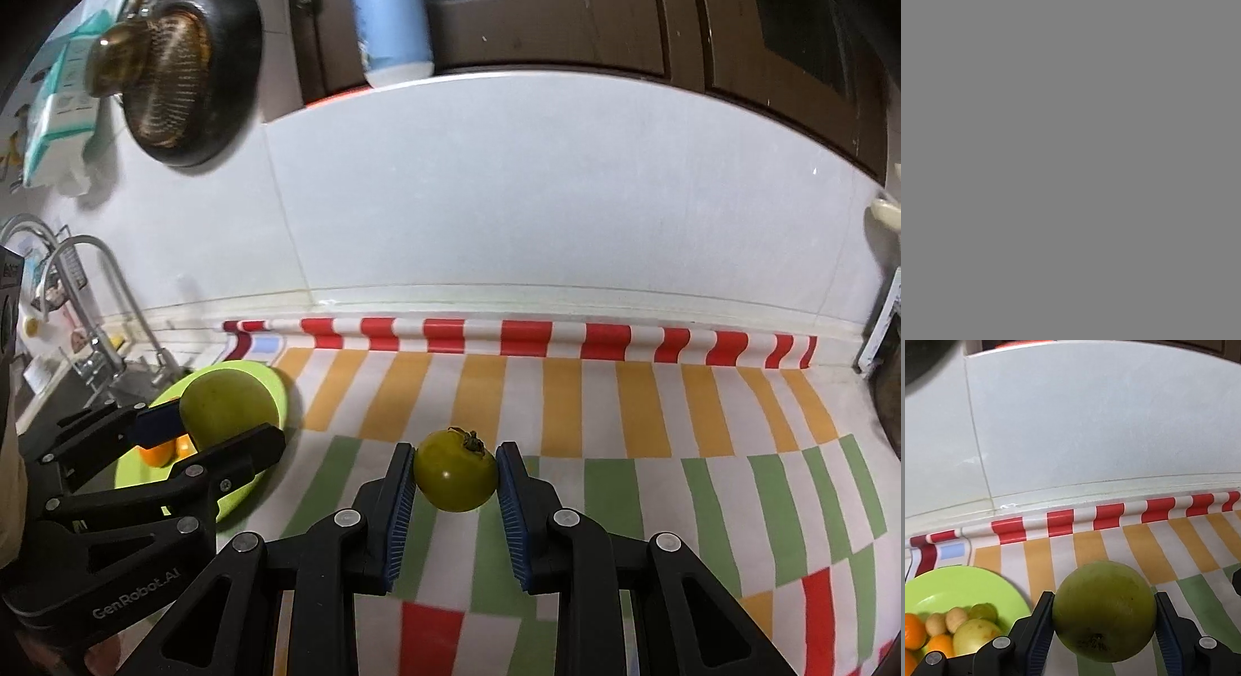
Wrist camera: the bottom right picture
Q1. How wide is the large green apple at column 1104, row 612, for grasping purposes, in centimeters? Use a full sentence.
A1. The large green apple at column 1104, row 612 is roughly 4.5 cm across.

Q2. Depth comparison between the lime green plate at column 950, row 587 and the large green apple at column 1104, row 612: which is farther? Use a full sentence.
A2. Checking the lime green plate at column 950, row 587 against the large green apple at column 1104, row 612, the farther from the camera turns out to be the lime green plate.

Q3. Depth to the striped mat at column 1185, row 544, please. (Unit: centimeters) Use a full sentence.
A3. Along the camera's viewing axis, the striped mat at column 1185, row 544 is 31.4 cm out.

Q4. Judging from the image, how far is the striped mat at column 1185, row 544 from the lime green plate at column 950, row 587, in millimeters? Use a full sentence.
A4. A string stretched from the striped mat at column 1185, row 544 to the lime green plate at column 950, row 587 would measure 304 mm.

